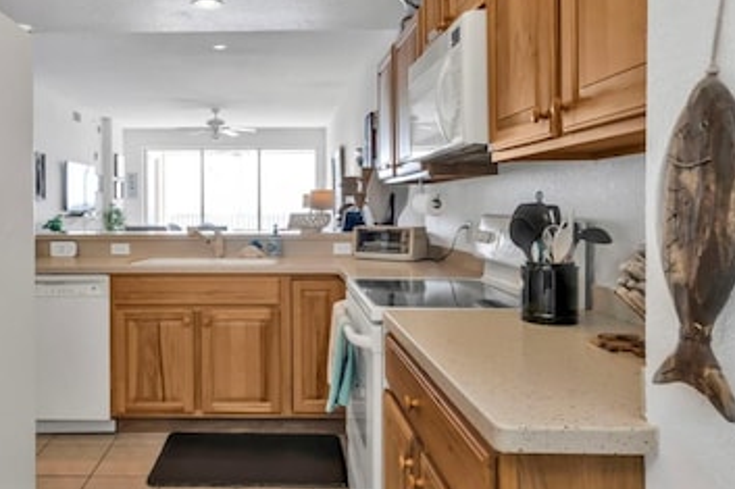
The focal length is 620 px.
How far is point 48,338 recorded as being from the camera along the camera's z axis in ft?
10.1

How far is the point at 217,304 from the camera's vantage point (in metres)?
3.23

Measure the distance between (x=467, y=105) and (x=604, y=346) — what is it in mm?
758

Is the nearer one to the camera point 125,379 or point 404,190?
point 125,379

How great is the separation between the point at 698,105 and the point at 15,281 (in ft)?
5.01

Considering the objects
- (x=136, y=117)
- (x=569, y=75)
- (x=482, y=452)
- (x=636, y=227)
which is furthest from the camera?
(x=136, y=117)

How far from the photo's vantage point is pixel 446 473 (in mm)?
1255

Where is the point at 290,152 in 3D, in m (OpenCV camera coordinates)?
(-1.30, -1.51, 10.13)

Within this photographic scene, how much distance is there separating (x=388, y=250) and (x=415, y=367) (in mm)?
1973

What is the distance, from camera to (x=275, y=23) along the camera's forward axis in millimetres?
3541

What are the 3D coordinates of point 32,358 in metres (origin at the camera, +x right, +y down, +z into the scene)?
(-0.97, 0.34, 1.69)

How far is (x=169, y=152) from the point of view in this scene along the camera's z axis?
9.79 m

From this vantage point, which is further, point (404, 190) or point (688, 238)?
point (404, 190)

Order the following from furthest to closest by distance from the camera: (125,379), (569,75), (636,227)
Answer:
(125,379) > (636,227) > (569,75)

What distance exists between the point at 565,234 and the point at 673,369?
84 centimetres

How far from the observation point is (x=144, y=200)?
31.8 feet

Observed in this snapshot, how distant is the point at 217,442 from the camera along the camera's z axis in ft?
10.5

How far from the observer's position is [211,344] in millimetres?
3243

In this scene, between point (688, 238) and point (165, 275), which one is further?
point (165, 275)

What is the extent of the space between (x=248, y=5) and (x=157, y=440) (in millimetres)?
2341

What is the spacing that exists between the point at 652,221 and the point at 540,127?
0.62 m

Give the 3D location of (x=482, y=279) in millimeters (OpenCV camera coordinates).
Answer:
(434, 136, 2645)

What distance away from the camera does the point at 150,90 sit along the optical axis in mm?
6254
